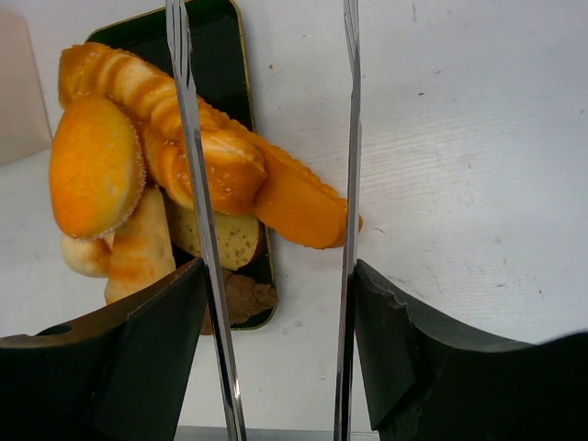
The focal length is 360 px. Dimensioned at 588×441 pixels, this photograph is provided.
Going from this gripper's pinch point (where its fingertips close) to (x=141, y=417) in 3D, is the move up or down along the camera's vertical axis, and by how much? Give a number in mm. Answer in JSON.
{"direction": "down", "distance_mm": 29}

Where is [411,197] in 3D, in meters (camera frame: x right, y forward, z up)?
(0.102, 0.313, 0.025)

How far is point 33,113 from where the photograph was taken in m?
0.39

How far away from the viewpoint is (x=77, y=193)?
0.817 feet

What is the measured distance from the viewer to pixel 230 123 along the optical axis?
27.9 cm

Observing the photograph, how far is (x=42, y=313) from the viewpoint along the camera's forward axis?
1.424 ft

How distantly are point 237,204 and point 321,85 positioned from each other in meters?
0.14

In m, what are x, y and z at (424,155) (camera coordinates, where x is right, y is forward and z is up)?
(0.112, 0.309, 0.060)

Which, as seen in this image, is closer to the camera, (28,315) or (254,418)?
(254,418)

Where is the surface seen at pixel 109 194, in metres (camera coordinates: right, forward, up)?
(-0.132, 0.256, 0.023)

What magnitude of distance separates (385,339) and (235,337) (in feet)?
0.98

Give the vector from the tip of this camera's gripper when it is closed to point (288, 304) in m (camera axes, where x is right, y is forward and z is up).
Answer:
(0.001, 0.200, -0.060)

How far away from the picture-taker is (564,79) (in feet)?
0.91

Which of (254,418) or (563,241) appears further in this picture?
(254,418)

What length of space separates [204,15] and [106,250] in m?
0.24

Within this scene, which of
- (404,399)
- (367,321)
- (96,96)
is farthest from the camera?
(96,96)

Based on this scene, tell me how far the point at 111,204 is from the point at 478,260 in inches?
11.53

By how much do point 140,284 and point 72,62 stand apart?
0.20 m

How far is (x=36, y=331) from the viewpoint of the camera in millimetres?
439

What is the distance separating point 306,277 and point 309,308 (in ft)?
0.10

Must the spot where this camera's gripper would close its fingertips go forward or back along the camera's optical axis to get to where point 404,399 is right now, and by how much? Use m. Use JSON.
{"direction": "back", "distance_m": 0.072}

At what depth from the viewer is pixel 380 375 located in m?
0.10

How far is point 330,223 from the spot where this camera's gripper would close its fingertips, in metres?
0.13

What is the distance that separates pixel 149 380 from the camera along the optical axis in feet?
0.29

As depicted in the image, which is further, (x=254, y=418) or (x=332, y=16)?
(x=254, y=418)

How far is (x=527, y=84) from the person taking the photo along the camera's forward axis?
28.5 centimetres

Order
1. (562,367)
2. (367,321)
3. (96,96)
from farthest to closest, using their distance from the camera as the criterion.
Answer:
1. (96,96)
2. (367,321)
3. (562,367)
